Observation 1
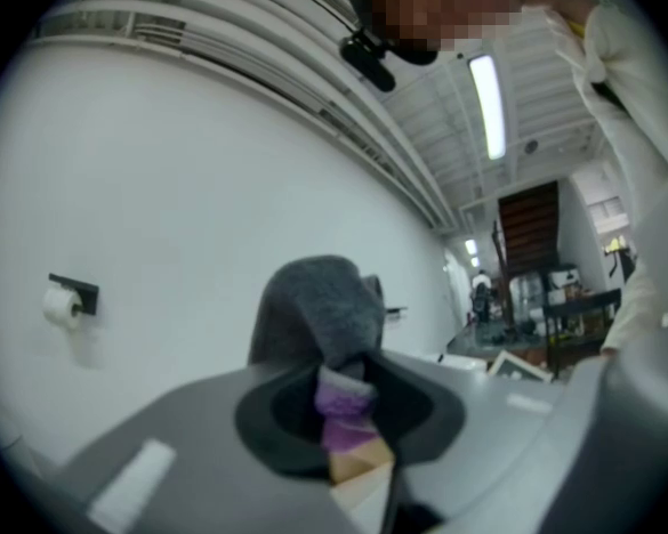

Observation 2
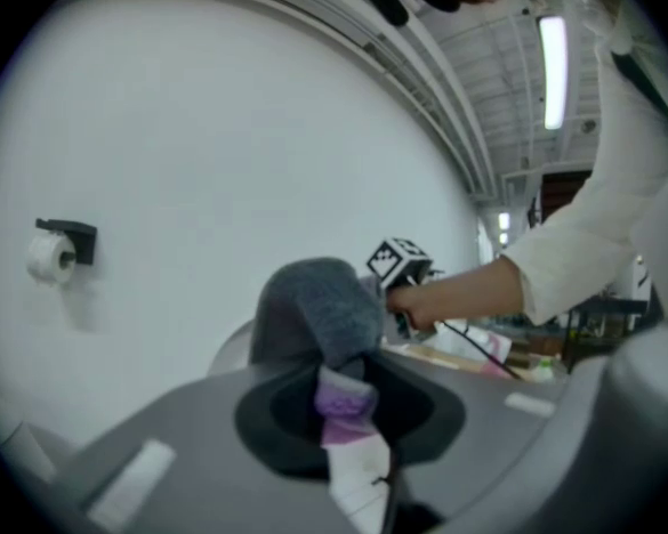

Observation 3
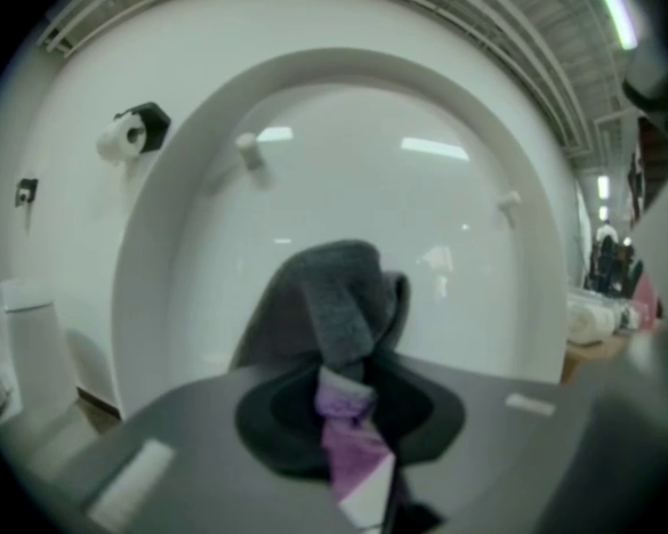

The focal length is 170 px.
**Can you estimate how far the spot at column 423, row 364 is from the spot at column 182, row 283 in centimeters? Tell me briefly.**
About 16 cm.

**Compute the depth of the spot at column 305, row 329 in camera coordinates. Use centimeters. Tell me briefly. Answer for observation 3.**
Somewhere near 10 cm.

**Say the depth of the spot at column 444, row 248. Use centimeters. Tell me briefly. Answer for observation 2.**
Depth: 144 cm.

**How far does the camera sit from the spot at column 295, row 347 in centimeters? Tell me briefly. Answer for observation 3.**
I'd say 10 cm.

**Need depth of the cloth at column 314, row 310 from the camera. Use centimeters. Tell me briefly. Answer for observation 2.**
I'd estimate 10 cm.

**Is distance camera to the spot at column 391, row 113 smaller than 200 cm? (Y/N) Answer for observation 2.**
Y

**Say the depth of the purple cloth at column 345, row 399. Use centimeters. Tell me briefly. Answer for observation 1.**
Estimated at 8 cm.

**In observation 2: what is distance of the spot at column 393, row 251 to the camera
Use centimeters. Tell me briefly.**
I'd estimate 23 cm.

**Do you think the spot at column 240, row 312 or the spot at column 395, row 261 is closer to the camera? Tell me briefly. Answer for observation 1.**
That's the spot at column 240, row 312.

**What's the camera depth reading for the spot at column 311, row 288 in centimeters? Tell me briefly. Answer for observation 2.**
Roughly 10 cm from the viewpoint.

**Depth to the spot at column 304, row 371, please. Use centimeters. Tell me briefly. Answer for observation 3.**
Estimated at 8 cm.

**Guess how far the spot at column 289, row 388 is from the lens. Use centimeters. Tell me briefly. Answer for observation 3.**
The depth is 6 cm.

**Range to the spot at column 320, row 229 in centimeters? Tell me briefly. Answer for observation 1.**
The depth is 102 cm.

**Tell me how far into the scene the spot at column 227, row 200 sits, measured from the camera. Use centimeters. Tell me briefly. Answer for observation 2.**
Maybe 44 cm.

